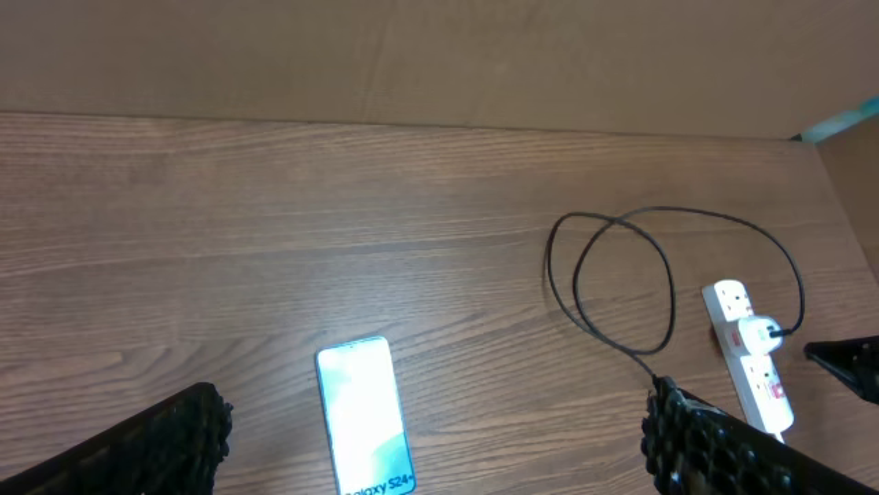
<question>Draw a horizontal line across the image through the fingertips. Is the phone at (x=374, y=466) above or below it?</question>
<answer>In the image, the phone at (x=374, y=466) is below the fingertips.</answer>
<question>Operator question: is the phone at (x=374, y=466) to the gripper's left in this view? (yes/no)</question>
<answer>yes</answer>
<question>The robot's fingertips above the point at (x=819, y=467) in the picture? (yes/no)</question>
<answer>Yes.</answer>
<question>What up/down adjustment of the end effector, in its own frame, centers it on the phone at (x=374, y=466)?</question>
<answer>It's 0.316 m down.</answer>
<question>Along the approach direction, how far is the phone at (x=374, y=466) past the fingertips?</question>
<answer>0.229 m ahead.</answer>
